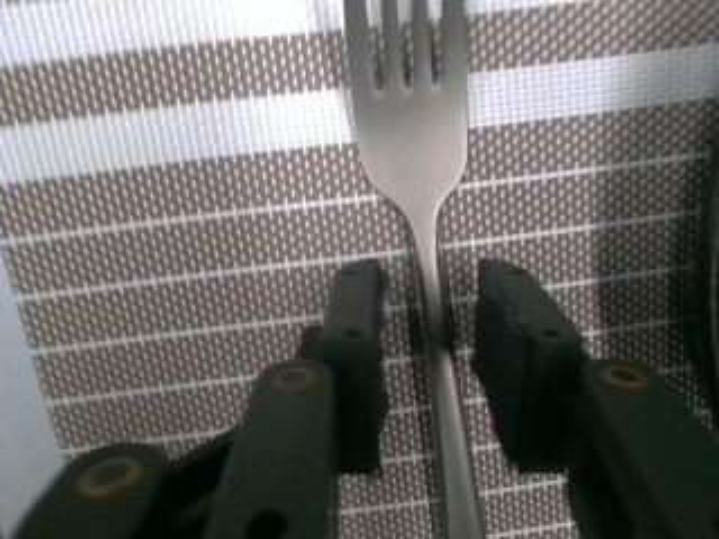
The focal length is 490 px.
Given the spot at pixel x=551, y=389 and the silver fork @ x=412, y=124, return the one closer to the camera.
The spot at pixel x=551, y=389.

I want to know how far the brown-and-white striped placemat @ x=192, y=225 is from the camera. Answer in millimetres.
Roughly 109 millimetres.

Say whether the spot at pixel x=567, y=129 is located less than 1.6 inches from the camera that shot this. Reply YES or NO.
NO.

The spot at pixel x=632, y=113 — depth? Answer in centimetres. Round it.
Roughly 10 centimetres.

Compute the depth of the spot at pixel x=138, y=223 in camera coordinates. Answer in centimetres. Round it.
Roughly 11 centimetres.

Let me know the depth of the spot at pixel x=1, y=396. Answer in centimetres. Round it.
Roughly 12 centimetres.

